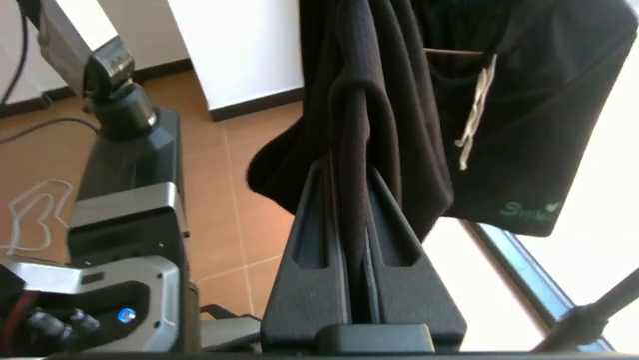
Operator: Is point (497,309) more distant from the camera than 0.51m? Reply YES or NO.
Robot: YES
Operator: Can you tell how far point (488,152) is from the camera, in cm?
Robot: 51.4
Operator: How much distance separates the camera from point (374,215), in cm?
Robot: 10.3
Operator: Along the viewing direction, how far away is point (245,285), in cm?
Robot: 133.6
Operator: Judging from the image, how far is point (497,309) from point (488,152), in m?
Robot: 0.871
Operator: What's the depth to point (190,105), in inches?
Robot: 92.5
